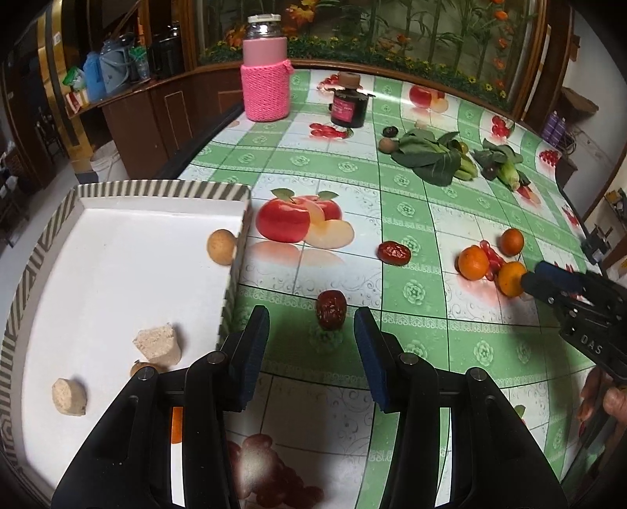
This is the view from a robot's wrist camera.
What's the camera's distance to the point at (120, 349), in m?
0.128
how far away is the point at (284, 245) from the camera in this shot
Use m.
0.204
Looking at this photo, is the point at (345, 67) or the point at (393, 341) farther from where the picture was taken?
point at (345, 67)
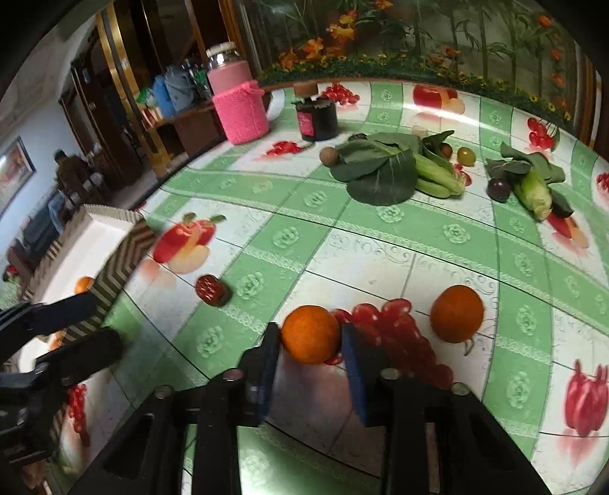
What's the camera's distance to the point at (119, 262), in m?
0.182
how far away is the point at (325, 307) from the camera in this shot
Use m.
0.143
Looking at this photo, is the point at (482, 148) or the point at (180, 329) farther from where the picture was taken?
point at (482, 148)
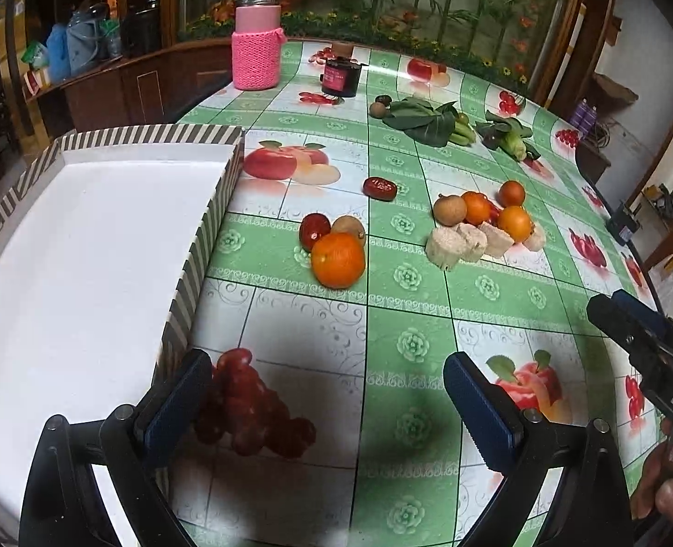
What's the camera's distance to the point at (391, 443), in m?
0.124
how far away is the point at (165, 253) from the camera in this shot
Use m.
0.164
Looking at this photo, is the point at (240, 417) or the point at (523, 264) farther from where the picture was taken?
point at (523, 264)
